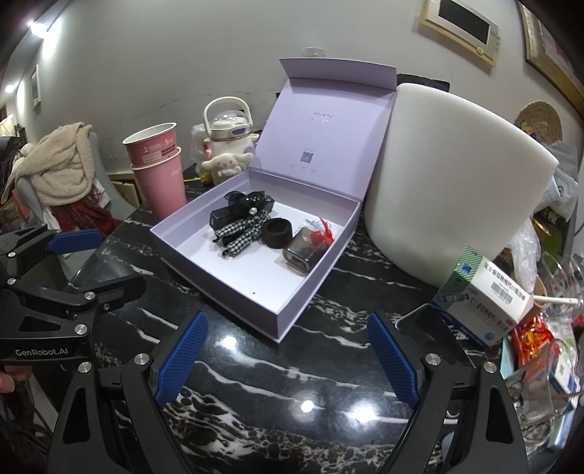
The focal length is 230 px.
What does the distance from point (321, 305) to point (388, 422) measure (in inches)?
6.31

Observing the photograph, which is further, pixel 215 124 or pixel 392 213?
pixel 215 124

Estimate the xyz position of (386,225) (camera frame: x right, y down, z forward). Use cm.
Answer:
(14.5, -3.4, 30.7)

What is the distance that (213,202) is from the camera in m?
0.364

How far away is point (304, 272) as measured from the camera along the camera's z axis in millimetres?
296

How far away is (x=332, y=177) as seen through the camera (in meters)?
0.339

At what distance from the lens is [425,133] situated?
20.5 cm

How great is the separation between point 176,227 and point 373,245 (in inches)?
12.21

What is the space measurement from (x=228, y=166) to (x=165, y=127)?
13.8 cm

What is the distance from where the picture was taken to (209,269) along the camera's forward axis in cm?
29.7

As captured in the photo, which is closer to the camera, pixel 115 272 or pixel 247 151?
pixel 115 272

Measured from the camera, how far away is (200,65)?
0.478 m

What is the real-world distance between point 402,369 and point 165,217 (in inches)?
14.70

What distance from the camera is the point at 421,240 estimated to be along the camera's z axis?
263 millimetres

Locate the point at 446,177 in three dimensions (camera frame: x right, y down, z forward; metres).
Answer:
(0.180, -0.082, 0.201)

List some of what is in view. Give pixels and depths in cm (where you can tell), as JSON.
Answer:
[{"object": "checked ribbon", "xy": [241, 226], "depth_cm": 31.8}, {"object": "open lilac box", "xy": [234, 281]}, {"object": "red bow", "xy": [325, 234], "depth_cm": 30.0}, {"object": "black ring", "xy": [278, 232]}]

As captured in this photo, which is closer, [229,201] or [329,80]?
[229,201]

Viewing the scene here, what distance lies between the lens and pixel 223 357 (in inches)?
8.37
